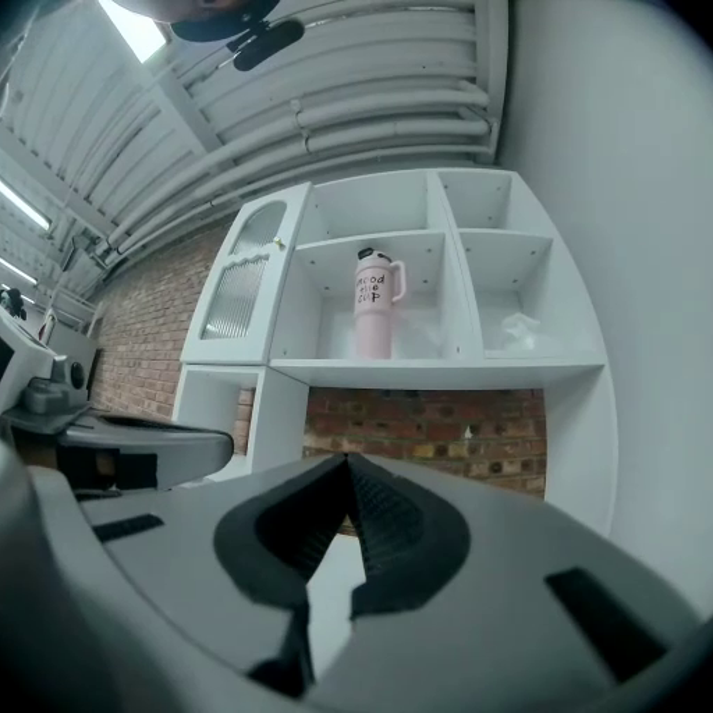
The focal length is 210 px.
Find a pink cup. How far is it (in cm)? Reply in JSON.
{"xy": [373, 304], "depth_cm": 40.6}
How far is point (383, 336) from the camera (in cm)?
39.9
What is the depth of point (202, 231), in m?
1.353
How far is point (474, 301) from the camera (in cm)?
35.0
